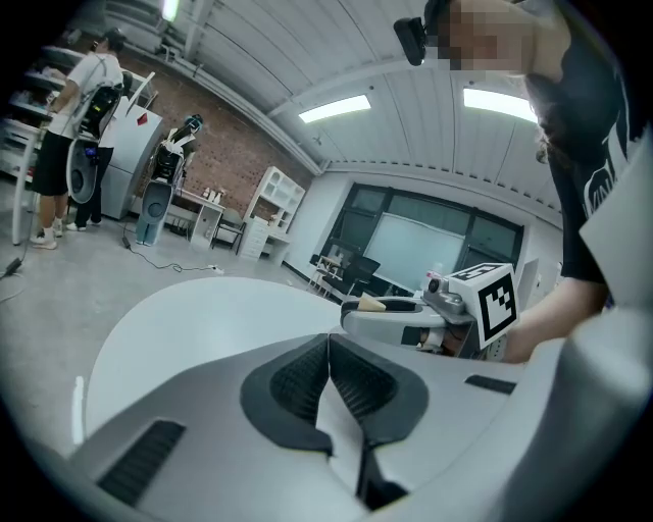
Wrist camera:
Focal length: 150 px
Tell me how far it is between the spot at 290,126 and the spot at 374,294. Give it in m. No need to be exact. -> approx 3.92 metres
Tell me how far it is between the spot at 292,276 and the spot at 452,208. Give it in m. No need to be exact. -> approx 3.46 metres
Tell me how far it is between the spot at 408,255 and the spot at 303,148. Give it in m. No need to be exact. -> approx 3.50 metres
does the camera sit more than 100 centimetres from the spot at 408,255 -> Yes
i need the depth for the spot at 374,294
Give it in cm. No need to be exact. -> Roughly 280 centimetres from the viewpoint.
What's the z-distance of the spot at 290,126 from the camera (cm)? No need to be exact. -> Approximately 267 centimetres.
